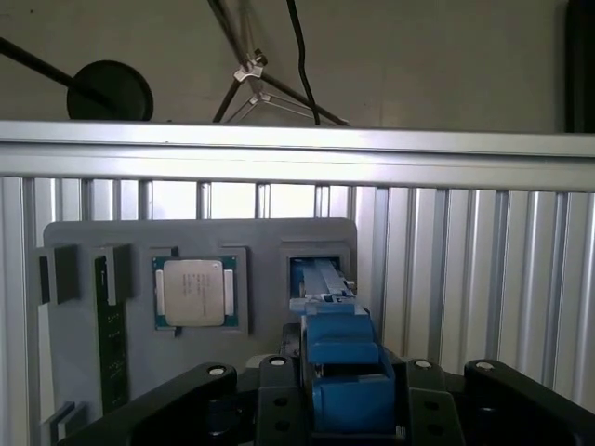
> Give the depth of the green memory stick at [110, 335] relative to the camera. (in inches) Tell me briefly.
8.8 inches, roughly.
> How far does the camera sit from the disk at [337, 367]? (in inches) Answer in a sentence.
The depth is 4.3 inches.
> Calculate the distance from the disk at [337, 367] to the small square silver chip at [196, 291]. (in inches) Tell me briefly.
Around 5.5 inches.
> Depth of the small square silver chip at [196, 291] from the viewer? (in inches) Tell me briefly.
Approximately 8.9 inches.
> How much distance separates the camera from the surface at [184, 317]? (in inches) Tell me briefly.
Estimated at 9.0 inches.
